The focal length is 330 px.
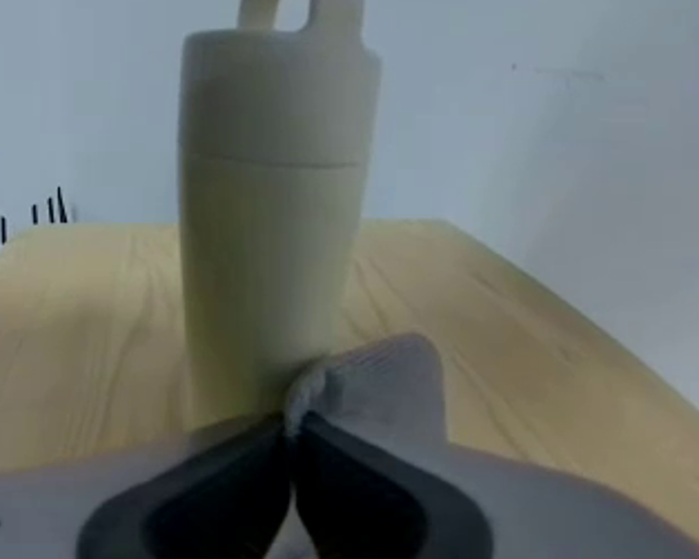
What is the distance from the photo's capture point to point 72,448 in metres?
0.127

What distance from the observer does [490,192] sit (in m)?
0.464

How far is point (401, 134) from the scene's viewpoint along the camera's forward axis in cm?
63.0

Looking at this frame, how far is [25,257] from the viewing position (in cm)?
23.7

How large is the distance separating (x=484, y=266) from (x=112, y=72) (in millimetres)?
954

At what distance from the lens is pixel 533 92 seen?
37.1 centimetres

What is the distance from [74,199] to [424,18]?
1.009 m

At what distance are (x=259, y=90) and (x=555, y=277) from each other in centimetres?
42.4

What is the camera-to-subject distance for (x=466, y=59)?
454 millimetres

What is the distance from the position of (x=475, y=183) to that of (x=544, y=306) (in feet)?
0.711

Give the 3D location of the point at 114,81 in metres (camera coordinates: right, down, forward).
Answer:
(-0.598, -0.516, 0.649)

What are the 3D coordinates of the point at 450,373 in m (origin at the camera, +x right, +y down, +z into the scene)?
(0.075, 0.069, 0.244)

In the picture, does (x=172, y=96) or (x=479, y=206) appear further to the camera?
(x=172, y=96)

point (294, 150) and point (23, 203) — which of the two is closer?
point (294, 150)

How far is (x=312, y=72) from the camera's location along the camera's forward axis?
65mm

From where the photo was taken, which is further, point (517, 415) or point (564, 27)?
point (564, 27)

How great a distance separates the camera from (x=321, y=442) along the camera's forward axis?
0.305 feet
